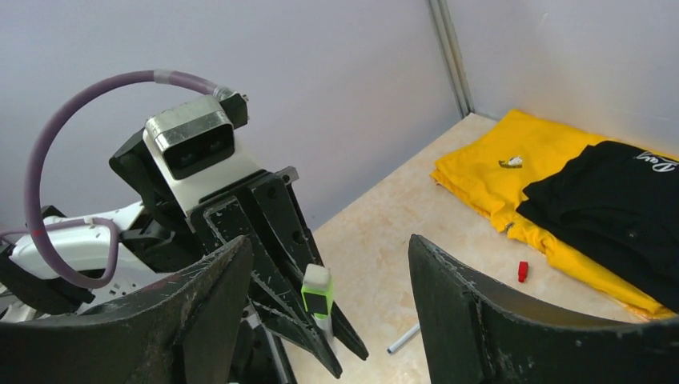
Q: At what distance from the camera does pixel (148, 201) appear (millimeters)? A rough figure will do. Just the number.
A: 283
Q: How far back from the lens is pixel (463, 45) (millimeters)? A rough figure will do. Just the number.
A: 827
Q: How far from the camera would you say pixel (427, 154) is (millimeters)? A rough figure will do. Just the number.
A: 889
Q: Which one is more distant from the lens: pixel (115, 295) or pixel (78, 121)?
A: pixel (78, 121)
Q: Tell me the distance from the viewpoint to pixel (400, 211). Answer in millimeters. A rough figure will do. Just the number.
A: 787
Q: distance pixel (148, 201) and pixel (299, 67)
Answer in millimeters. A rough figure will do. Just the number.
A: 544
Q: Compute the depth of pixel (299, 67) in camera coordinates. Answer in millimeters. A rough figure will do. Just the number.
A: 745
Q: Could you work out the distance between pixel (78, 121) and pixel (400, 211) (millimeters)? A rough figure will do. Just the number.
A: 659
